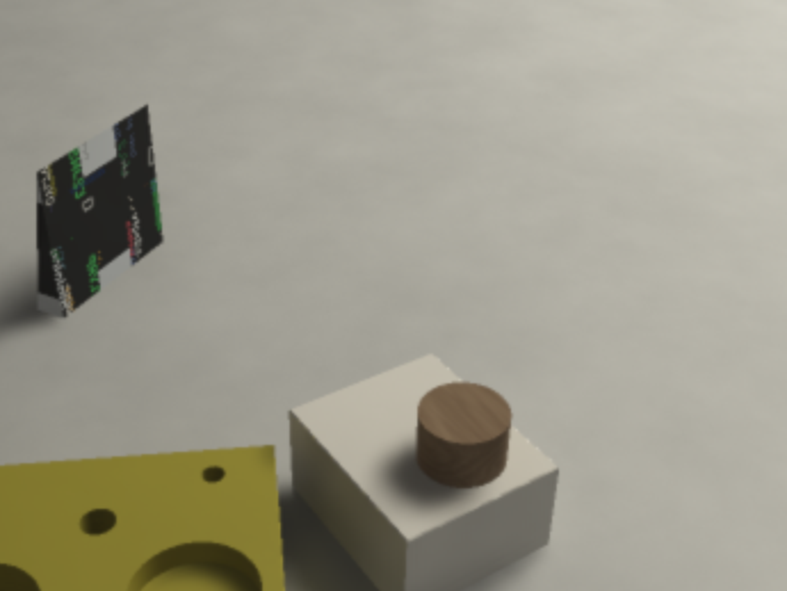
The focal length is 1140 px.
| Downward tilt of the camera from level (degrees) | 35 |
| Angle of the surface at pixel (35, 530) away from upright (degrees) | 90 |
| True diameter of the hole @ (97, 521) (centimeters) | 1.1 |
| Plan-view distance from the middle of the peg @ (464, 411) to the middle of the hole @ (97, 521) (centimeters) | 11.5 |
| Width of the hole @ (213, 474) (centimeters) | 0.8 |
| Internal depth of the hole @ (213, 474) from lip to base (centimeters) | 0.6 |
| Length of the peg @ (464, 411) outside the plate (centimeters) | 1.9 |
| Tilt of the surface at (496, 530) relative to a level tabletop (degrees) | 90 |
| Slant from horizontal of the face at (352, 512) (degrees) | 90 |
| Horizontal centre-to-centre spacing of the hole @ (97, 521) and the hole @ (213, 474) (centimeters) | 4.0 |
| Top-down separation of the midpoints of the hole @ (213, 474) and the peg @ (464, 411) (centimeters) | 8.1 |
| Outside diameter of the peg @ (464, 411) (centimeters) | 2.9 |
